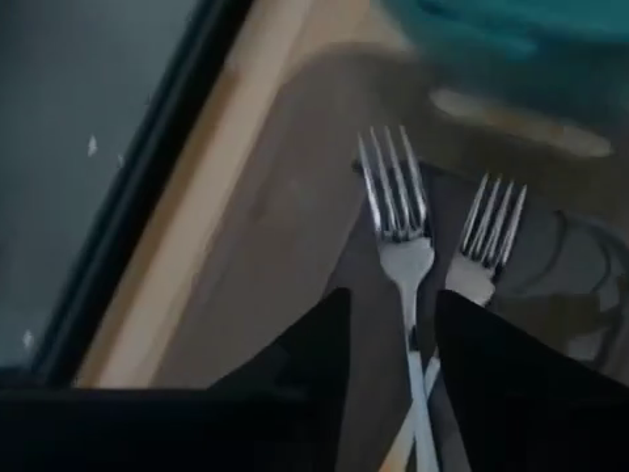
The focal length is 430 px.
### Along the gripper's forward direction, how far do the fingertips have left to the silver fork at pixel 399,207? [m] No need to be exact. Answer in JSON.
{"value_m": 0.10}

